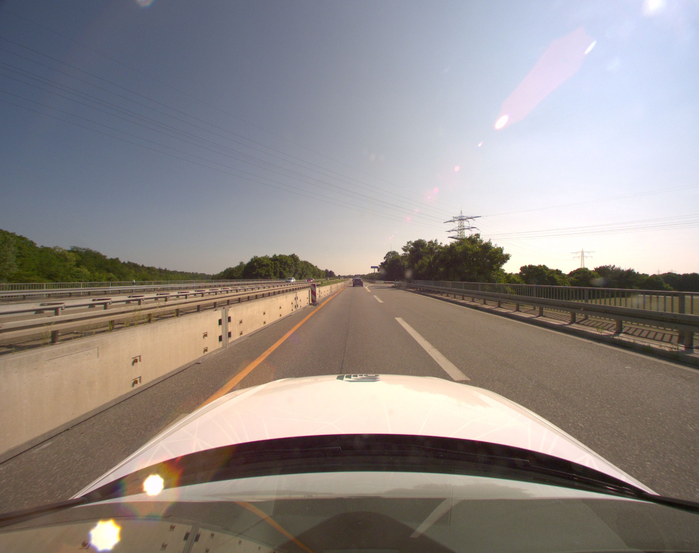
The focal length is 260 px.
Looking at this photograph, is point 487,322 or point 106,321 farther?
point 487,322

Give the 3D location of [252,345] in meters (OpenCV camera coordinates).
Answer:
(-2.32, 1.59, 5.97)

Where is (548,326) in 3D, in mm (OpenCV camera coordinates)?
(5645, 1465, 7622)

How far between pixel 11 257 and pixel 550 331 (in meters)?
76.9

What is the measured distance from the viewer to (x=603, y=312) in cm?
647

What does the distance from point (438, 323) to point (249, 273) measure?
75.0m

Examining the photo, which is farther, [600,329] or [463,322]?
[463,322]

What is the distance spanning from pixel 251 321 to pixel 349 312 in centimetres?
486

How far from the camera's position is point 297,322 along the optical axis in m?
8.87

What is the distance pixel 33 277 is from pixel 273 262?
49.2m

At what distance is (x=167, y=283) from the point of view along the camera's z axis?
30808 millimetres

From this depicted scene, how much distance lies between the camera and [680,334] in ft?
19.4

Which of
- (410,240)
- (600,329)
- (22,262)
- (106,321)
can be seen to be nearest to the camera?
(600,329)

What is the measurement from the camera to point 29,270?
54353 millimetres

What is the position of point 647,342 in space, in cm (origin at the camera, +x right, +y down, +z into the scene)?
(597, 135, 532)

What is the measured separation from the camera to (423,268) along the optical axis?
38.6 m

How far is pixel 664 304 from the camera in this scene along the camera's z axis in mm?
6301

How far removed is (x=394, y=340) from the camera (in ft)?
20.7

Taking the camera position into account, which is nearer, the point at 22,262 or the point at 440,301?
the point at 440,301

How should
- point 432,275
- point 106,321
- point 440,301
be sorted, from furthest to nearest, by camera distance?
point 432,275, point 440,301, point 106,321

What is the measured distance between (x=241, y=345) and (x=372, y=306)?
331 inches

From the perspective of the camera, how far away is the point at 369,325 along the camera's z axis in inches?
324

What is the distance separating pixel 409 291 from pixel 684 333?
2133 cm
